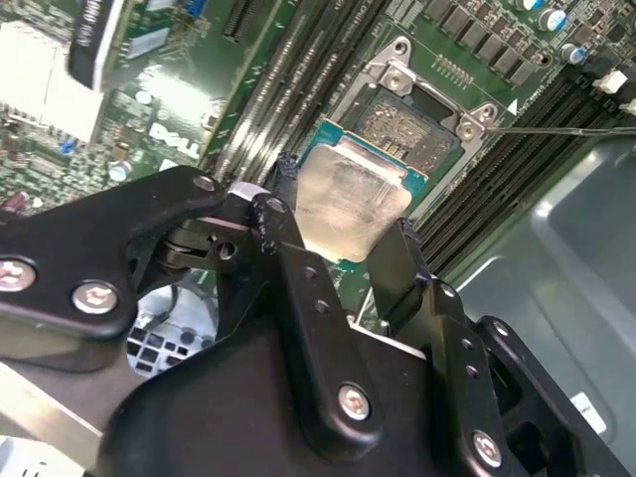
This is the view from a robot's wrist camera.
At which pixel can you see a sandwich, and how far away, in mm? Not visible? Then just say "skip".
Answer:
skip
Say which is nearer to the lens: the thin metal rod at 556,130 or the surface at 469,28. Use a full sentence. Not visible? Then just say "skip".
Answer:
For the thin metal rod at 556,130 versus the surface at 469,28, closer to the camera is the surface at 469,28.
Next, the distance between the surface at 529,412 and the surface at 52,115. Use a full sentence.
Answer:
Measured in 3D, the distance from the surface at 529,412 to the surface at 52,115 is 226 mm.
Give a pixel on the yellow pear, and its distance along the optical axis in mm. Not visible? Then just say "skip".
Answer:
skip
Is the separation between the cpu and the camera under 200 mm? Not visible? Then just say "skip".
Answer:
yes
